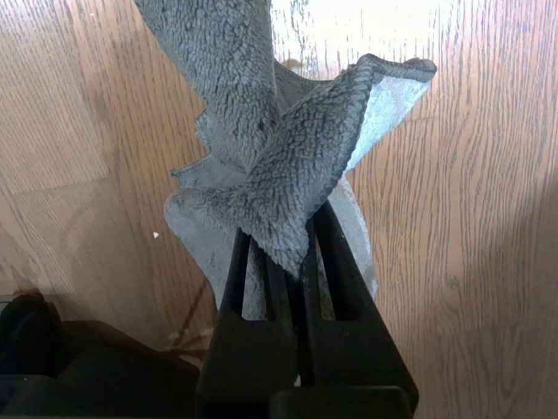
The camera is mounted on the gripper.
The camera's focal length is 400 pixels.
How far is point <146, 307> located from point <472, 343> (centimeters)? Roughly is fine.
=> around 47 centimetres
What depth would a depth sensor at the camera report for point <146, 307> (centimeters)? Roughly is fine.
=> around 53 centimetres
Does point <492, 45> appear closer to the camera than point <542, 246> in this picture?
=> yes
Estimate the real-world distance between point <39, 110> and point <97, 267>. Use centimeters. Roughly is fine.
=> around 20 centimetres
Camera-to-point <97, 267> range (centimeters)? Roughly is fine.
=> around 50 centimetres
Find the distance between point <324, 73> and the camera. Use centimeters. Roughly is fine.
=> around 42 centimetres
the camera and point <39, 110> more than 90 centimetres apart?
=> no
